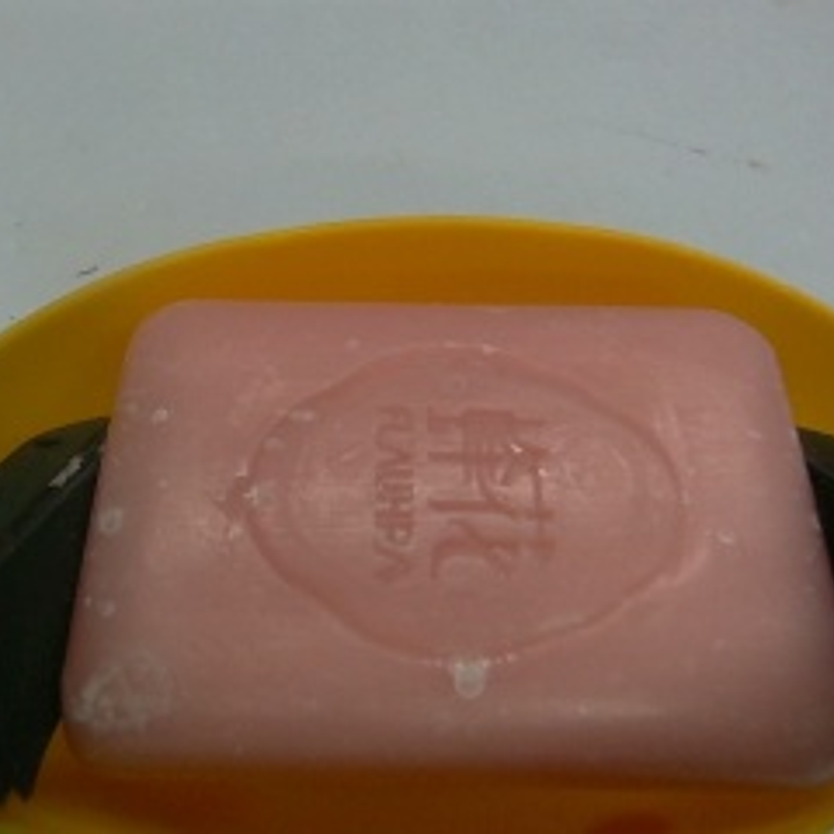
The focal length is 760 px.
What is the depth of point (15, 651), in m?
0.066
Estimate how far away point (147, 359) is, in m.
0.082
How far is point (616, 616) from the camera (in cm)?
6.9
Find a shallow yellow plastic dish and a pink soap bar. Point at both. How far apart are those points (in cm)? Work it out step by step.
Shallow yellow plastic dish: pixel (36, 380), depth ≈ 8.3 cm
Pink soap bar: pixel (456, 557), depth ≈ 7.1 cm
Gap across the image ≈ 4.8 cm
Depth gap = 8.3 − 7.1 = 1.2 cm
Distance = √(gap across the image² + depth gap²) = √(4.8² + 1.2²) = 4.9 cm
